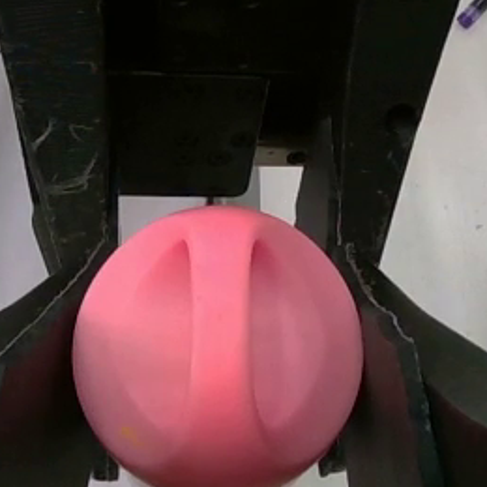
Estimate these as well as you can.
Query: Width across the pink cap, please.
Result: about 0.043 m
